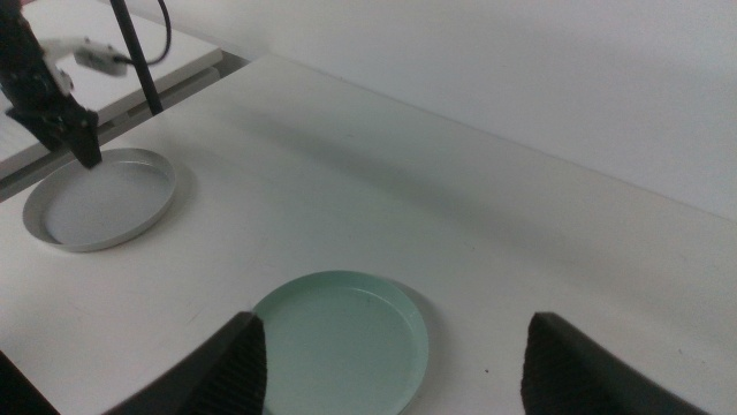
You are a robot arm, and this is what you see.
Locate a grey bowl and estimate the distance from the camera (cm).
column 101, row 200, 68 centimeters
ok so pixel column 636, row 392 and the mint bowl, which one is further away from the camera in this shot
the mint bowl
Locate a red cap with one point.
This photo doesn't show any red cap.
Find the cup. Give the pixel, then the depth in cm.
I can't find the cup in this picture.
